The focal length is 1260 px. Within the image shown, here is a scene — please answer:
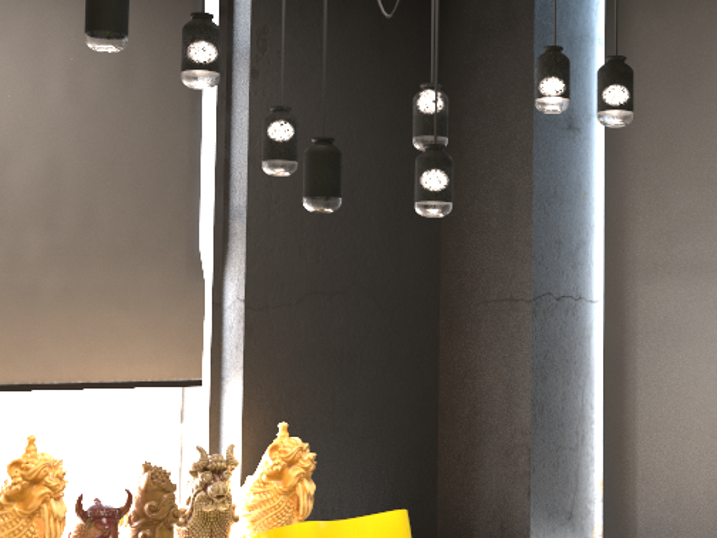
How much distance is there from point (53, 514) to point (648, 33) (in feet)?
10.9

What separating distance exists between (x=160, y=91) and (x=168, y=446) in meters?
1.65

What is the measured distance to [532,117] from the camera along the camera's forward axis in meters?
5.76

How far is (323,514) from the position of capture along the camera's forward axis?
19.3 ft

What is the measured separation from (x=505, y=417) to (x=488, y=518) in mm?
493

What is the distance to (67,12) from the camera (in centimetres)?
545

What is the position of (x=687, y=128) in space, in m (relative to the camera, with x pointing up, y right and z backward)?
(0.63, 1.47, -5.54)

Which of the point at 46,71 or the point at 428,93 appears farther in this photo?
the point at 46,71

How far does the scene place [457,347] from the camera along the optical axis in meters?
6.16

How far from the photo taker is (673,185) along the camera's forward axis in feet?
18.4

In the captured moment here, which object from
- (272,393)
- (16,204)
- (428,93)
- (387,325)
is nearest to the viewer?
(428,93)

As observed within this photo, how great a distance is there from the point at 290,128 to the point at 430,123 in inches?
18.8

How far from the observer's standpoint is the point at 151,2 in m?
5.67

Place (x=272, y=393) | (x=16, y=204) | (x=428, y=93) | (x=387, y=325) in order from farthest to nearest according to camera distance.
1. (x=387, y=325)
2. (x=272, y=393)
3. (x=16, y=204)
4. (x=428, y=93)

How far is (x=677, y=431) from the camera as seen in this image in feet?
18.2

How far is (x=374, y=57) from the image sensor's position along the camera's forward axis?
609 centimetres

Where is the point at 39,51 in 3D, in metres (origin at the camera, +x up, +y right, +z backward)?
(0.92, -1.34, -5.38)

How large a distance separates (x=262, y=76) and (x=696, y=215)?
6.72 ft

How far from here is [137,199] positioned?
5619 millimetres

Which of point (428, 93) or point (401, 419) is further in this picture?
point (401, 419)

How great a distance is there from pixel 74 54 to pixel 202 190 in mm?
867

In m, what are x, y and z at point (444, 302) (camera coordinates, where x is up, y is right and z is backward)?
(-0.17, 0.43, -6.25)

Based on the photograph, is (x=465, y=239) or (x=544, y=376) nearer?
(x=544, y=376)
